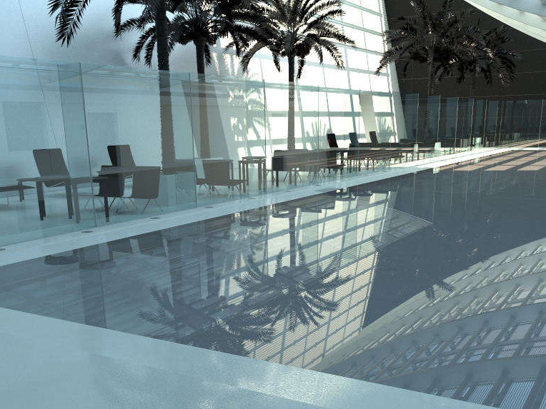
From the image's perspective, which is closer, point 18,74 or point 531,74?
point 18,74

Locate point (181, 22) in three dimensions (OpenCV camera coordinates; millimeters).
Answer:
(-2635, -5154, 19095)

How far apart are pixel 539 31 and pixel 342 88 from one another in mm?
17512

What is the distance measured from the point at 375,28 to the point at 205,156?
97.4 ft

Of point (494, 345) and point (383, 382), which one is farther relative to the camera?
point (494, 345)

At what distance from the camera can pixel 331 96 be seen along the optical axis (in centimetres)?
1847

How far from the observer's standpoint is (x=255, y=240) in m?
9.47

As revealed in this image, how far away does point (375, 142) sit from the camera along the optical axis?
21.5 meters

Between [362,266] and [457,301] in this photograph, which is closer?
[457,301]

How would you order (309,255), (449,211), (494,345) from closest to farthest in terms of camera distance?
1. (494,345)
2. (309,255)
3. (449,211)

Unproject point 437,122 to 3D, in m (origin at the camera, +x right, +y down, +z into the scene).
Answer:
(6.89, -3.36, 27.35)

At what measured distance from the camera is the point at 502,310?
5.70m

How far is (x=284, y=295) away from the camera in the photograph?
6346mm

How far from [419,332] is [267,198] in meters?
9.80

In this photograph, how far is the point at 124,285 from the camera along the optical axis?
6.84 meters

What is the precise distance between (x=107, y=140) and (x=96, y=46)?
9966 millimetres

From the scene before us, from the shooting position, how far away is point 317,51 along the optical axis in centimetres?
2399

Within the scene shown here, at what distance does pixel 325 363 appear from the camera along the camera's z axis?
443 centimetres

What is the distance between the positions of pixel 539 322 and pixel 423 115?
21185 mm

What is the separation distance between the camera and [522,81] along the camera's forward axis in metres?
38.8

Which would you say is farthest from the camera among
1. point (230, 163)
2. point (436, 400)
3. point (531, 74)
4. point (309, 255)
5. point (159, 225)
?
point (531, 74)

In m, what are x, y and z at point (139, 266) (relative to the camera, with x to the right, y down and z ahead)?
(-1.68, 0.78, 7.81)

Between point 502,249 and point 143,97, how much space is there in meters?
6.81
